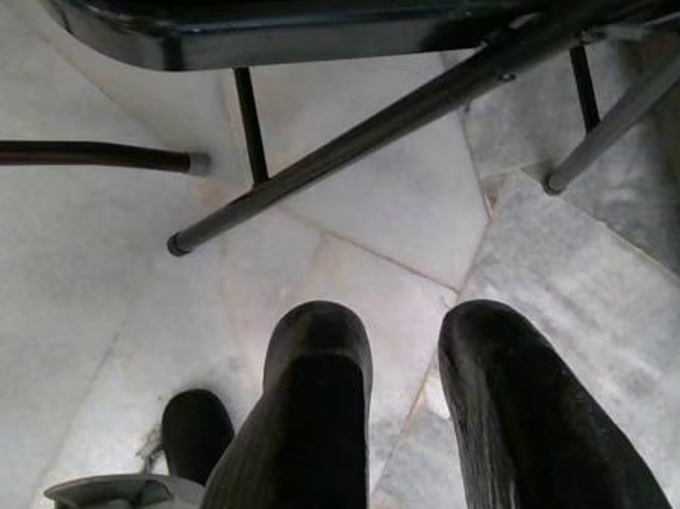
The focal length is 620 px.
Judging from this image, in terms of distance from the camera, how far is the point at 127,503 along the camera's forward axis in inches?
12.02

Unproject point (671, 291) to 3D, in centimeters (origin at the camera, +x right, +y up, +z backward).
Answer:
(38.1, -4.3, -68.2)

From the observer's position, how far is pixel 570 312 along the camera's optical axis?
672 mm

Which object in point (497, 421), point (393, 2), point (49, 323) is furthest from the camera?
point (49, 323)

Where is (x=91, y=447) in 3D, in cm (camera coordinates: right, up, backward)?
(-25.1, -19.6, -62.7)

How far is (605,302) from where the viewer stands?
67.6 cm

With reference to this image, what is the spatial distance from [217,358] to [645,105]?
0.459 meters

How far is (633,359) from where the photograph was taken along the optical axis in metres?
0.673

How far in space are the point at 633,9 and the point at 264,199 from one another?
0.988 feet

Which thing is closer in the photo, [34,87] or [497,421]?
[497,421]

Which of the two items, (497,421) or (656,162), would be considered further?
(656,162)

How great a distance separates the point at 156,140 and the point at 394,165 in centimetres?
25.1

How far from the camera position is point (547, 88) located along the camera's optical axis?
2.239 ft

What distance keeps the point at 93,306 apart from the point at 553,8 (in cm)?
53.9

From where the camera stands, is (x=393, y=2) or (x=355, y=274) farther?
(x=355, y=274)

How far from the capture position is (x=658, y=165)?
692mm

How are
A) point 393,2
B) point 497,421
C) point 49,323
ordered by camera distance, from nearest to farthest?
point 497,421
point 393,2
point 49,323

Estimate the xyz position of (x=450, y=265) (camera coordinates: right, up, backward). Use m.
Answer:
(0.121, -0.013, -0.668)

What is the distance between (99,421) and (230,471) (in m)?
0.627

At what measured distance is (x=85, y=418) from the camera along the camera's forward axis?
62.9 centimetres

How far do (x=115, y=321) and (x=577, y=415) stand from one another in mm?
632

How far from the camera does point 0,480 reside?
2.030ft

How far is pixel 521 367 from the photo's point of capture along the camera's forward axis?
74 mm
